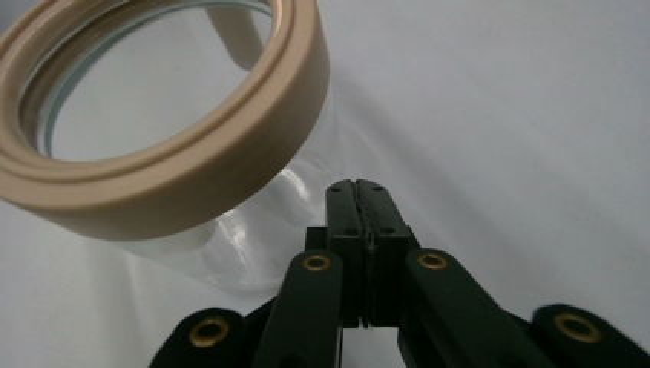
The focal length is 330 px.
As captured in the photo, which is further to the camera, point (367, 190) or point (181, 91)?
point (181, 91)

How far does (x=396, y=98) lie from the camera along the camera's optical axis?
6.70 inches

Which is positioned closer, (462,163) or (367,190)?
(367,190)

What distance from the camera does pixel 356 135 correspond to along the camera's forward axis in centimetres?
16.3

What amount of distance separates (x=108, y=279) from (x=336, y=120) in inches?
5.06

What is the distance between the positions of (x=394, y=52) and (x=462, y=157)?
7.3 centimetres

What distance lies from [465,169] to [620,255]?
63 mm

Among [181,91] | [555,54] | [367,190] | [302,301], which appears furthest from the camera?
[181,91]

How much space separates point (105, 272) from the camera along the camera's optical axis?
0.149 metres

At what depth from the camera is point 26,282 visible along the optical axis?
0.498ft

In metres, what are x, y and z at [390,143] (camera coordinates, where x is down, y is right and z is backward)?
(-0.019, 0.031, -0.159)

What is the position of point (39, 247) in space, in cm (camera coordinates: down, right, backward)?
(3.1, -13.7, -15.9)

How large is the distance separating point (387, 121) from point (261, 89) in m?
0.106

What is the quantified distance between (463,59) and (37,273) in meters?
0.234

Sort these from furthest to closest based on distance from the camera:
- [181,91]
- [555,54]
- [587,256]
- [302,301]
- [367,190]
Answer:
[181,91], [555,54], [587,256], [367,190], [302,301]

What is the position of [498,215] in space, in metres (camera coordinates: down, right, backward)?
(0.013, 0.072, -0.137)

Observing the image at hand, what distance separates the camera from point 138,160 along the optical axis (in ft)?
0.213

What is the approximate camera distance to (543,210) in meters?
0.135

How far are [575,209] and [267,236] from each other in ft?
0.414

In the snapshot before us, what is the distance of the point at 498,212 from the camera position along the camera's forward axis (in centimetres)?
13.7

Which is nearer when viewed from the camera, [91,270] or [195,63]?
[91,270]

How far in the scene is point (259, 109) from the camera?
67mm

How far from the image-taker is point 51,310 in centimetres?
14.4
